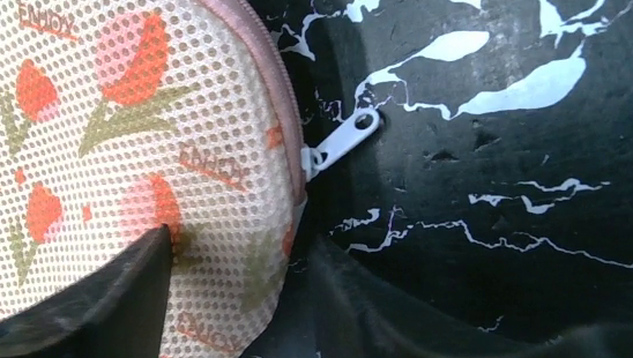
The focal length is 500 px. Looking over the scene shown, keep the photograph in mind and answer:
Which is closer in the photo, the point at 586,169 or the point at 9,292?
the point at 586,169

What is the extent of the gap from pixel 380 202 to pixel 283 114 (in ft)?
0.119

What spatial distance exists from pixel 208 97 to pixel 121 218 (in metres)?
0.048

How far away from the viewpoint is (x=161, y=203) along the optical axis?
0.443ft

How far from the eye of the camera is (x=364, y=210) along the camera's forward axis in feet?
0.468

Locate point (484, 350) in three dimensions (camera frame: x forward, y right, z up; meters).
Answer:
(0.068, 0.021, -0.022)

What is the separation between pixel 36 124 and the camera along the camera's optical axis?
0.476 feet

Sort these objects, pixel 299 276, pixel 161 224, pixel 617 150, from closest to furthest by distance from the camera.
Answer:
pixel 617 150, pixel 161 224, pixel 299 276

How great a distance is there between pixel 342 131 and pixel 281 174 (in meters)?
0.023

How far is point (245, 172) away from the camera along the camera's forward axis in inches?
4.95

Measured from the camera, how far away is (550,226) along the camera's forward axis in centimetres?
11.9

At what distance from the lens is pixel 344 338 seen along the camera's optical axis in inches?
3.80

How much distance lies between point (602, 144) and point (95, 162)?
12.6 centimetres

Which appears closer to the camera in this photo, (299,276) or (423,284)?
(423,284)

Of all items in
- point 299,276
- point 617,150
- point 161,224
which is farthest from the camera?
point 299,276

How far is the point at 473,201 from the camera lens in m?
0.127

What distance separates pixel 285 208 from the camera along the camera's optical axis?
13.1 cm

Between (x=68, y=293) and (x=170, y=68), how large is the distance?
0.200ft

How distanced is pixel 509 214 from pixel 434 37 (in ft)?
0.148

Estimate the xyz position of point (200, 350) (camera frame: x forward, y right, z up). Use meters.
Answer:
(0.143, -0.034, -0.051)

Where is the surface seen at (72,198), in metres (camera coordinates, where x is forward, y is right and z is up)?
(0.147, -0.076, -0.006)

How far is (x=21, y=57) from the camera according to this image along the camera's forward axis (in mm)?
139

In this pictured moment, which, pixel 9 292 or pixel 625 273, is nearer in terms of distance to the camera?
pixel 625 273
